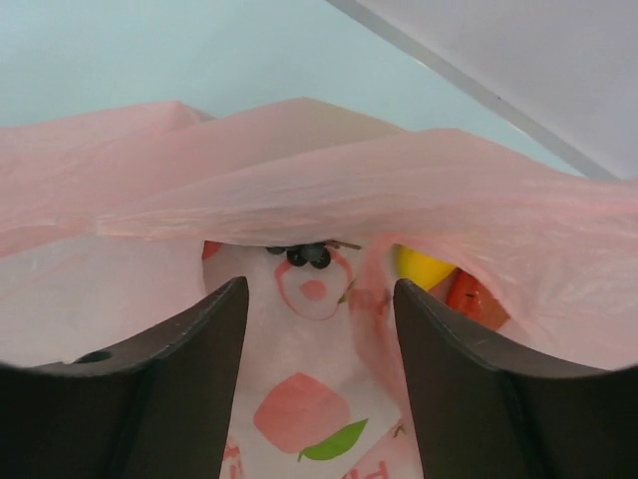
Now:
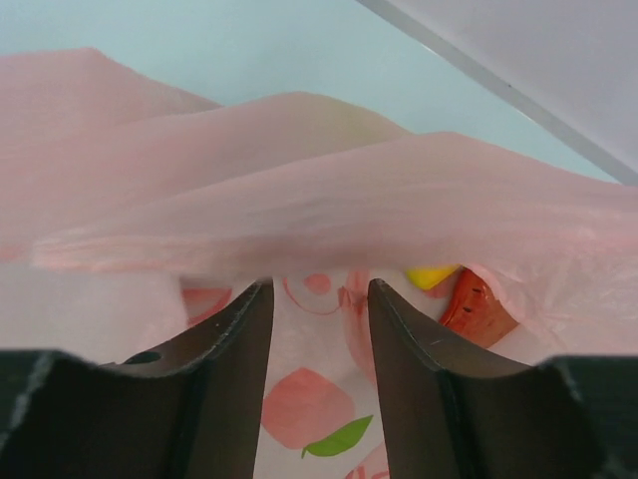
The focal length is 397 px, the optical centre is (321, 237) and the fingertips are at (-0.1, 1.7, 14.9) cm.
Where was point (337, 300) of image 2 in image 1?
[333, 307]
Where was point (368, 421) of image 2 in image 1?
[363, 425]
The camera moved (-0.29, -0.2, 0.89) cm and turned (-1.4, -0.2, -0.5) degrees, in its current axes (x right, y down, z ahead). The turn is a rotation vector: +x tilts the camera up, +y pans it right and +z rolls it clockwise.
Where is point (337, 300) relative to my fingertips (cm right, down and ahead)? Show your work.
In image 1: (333, 307)
Lens distortion: small
With the camera's turn undone = (333, 307) rotated by (1.4, 0.2, 0.5) degrees = (334, 297)
Disparity in x = 334 - 337 = -3 px, too small to triangulate
Estimated depth: about 32.0 cm
Right of the camera = (x - centre x) * depth / focal length = (337 - 321) * 32.0 / 397 = 1.3 cm
Down from the camera = (y - centre y) * depth / focal length = (300 - 237) * 32.0 / 397 = 5.1 cm
From the fingertips = (right, down, depth) - fingertips = (1.3, 5.1, 32.0) - (-0.1, 1.7, 14.9) = (1.4, 3.4, 17.1) cm
Is that point where the fingertips would close? no
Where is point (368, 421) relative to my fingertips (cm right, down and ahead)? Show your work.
In image 1: (363, 425)
Lens distortion: small
With the camera's turn undone = (363, 425) rotated by (1.4, 0.2, 0.5) degrees = (362, 414)
Disparity in y = 414 - 421 = -7 px, too small to triangulate
Estimated depth: about 28.8 cm
Right of the camera: about 3.5 cm
Down from the camera: about 13.5 cm
From the fingertips = (right, down, depth) - fingertips = (3.5, 13.5, 28.8) - (-0.1, 1.7, 14.9) = (3.6, 11.8, 13.9) cm
Is that point where the fingertips would close? no
